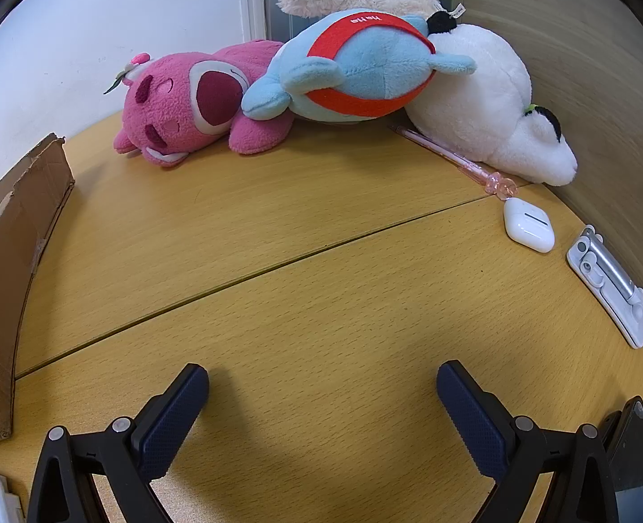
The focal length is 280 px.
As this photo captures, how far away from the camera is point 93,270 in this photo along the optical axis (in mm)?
150

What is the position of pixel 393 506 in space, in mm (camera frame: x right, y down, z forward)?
(28, 92, 71)

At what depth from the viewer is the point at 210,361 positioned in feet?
0.370

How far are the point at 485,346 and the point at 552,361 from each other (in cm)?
4.9

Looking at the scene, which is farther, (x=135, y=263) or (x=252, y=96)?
(x=252, y=96)

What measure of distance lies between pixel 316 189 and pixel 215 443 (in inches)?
6.74

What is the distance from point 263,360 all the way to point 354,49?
0.177m

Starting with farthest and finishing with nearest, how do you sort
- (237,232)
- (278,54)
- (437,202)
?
1. (278,54)
2. (437,202)
3. (237,232)

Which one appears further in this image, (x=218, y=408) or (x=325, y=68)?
(x=325, y=68)

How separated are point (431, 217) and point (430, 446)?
14.2cm

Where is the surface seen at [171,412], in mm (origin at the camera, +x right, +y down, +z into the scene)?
(-50, 49, 71)

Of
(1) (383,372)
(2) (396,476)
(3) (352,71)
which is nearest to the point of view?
(2) (396,476)

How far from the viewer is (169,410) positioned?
0.070 metres

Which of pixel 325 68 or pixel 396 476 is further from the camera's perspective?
pixel 325 68

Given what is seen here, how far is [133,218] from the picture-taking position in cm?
18.6

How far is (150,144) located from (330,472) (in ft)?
0.945

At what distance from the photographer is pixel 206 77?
19.3 cm

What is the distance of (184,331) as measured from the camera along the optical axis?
0.123 meters

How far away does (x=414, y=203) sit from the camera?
0.187 m

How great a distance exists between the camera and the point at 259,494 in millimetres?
75

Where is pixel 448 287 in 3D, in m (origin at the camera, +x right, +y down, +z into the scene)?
(0.069, 0.013, 0.139)

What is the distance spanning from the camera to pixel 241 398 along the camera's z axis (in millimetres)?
102

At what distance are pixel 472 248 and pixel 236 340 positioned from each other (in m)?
0.150
